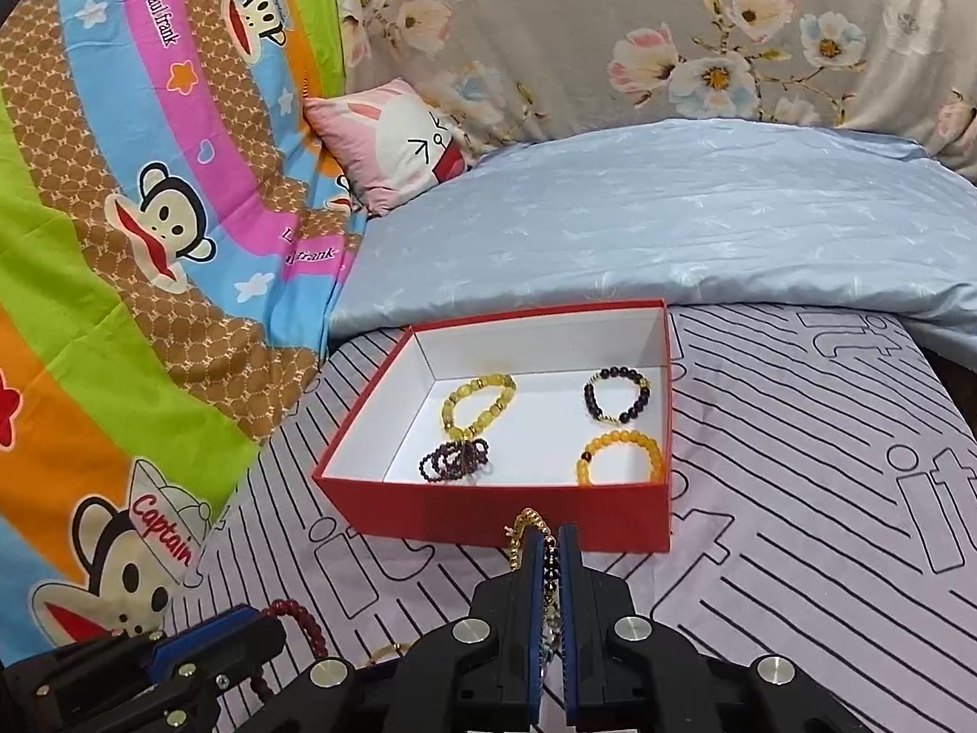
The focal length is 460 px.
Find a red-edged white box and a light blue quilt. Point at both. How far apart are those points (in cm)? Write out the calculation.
Red-edged white box: pixel (551, 349), depth ≈ 39.2 cm
Light blue quilt: pixel (683, 212), depth ≈ 55.5 cm
Difference across the image ≈ 28.6 cm
Depth difference = 55.5 - 39.2 = 16.3 cm
Total distance = √(difference across the image² + depth difference²) = √(28.6² + 16.3²) = 32.9 cm
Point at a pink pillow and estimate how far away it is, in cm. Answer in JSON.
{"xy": [395, 145], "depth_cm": 84.9}
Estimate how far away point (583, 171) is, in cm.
79.8
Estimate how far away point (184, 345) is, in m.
0.414
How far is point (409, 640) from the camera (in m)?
0.252
